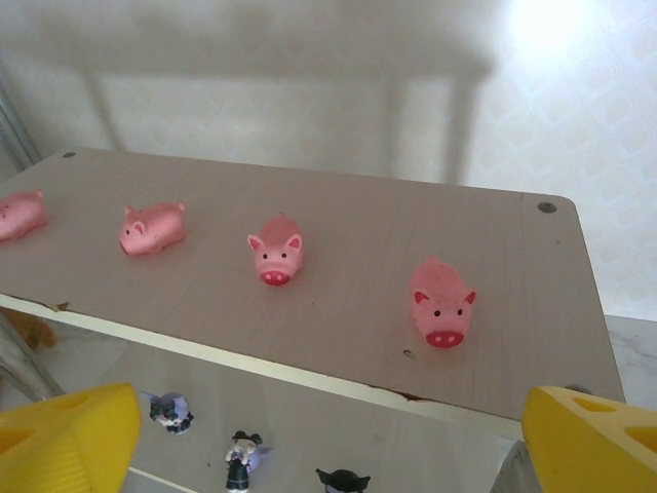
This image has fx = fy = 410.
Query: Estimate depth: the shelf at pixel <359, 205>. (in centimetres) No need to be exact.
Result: The shelf at pixel <359, 205> appears at a camera distance of 31 cm.
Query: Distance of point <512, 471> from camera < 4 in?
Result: No.
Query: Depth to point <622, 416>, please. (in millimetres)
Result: Point <622, 416> lies at roughly 73 mm from the camera.
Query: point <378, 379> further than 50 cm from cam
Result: No.
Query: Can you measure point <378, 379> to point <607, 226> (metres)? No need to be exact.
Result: As the crow flies, point <378, 379> to point <607, 226> is 0.52 m.
